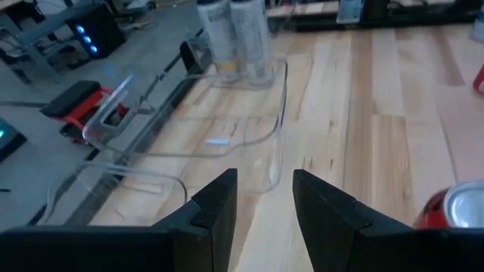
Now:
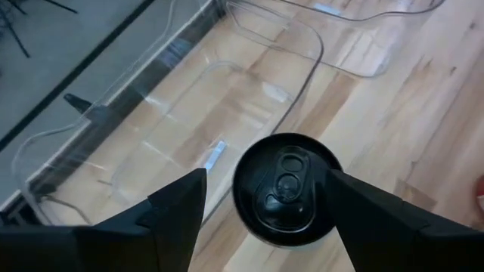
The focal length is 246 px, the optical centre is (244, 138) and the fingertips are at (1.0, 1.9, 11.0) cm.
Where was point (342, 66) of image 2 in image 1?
[243, 188]
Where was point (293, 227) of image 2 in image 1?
out of view
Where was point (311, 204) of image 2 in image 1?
out of view
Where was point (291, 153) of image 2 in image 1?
out of view
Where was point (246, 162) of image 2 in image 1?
out of view
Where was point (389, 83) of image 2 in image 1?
[286, 189]
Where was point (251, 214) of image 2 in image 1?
out of view
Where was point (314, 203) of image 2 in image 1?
out of view
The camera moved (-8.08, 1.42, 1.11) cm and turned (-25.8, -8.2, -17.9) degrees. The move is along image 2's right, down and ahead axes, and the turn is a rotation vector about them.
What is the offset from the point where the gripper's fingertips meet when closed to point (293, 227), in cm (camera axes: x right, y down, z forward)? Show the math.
Match in image 1: out of view, so can't triangulate
Estimated depth ≈ 11.5 cm
Right of the camera = (x - centre x) * depth / focal length = (293 - 244) * 11.5 / 246 = 2.3 cm
Down from the camera = (y - centre y) * depth / focal length = (227 - 138) * 11.5 / 246 = 4.2 cm
Offset = (right, down, depth) - fingertips = (2.3, 4.2, 11.5) - (1.0, 1.9, 11.0) = (1.3, 2.3, 0.5) cm
If I closed now, would that point be between the fingertips? no
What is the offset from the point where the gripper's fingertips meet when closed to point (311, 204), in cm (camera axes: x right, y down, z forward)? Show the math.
Match in image 1: out of view, so can't triangulate
Estimated depth ≈ 11.7 cm
Right of the camera = (x - centre x) * depth / focal length = (311 - 244) * 11.7 / 246 = 3.2 cm
Down from the camera = (y - centre y) * depth / focal length = (204 - 138) * 11.7 / 246 = 3.1 cm
Offset = (right, down, depth) - fingertips = (3.2, 3.1, 11.7) - (1.0, 1.9, 11.0) = (2.2, 1.2, 0.7) cm
If I closed now, would that point be between the fingertips? maybe
